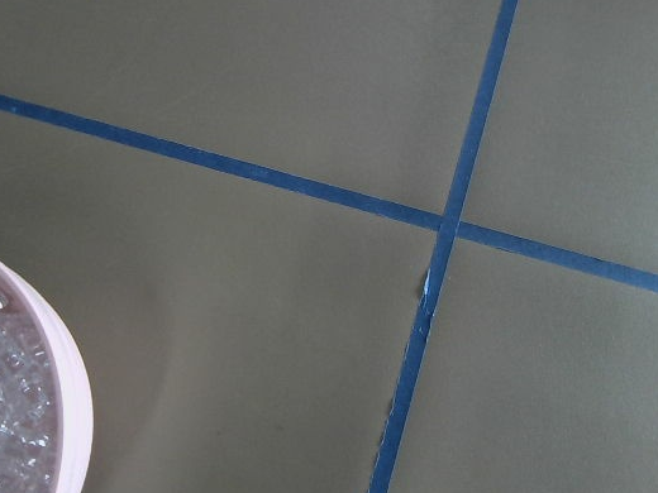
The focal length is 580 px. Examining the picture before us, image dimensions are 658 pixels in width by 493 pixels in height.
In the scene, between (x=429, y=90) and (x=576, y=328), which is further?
(x=429, y=90)

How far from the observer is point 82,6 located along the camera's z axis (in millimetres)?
396

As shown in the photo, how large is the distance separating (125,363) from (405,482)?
172mm

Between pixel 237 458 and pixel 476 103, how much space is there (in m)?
0.26

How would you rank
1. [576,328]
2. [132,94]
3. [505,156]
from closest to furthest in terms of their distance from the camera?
[576,328]
[505,156]
[132,94]

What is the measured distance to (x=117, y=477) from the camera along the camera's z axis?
33.5 centimetres

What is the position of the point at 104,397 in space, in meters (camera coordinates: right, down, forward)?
(-0.128, 0.086, 0.343)

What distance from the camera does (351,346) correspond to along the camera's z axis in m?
0.34

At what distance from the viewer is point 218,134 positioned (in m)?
0.37

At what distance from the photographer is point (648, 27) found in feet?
1.21

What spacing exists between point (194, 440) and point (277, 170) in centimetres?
16.5

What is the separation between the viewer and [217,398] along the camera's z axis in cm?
33.9

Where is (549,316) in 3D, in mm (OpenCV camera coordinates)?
(128, 41, 337)

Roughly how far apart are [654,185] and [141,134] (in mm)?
321

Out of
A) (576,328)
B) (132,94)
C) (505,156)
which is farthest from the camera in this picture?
(132,94)

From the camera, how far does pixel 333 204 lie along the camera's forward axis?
35.8 centimetres

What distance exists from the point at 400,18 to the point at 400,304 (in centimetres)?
18.8

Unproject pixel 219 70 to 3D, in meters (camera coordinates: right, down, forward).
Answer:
(-0.071, -0.115, 0.381)

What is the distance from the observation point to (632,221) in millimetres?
344

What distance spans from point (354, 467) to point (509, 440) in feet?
0.28

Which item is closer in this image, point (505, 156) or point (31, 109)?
point (505, 156)

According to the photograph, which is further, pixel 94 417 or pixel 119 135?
pixel 119 135

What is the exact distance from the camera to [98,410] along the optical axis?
34.3 centimetres
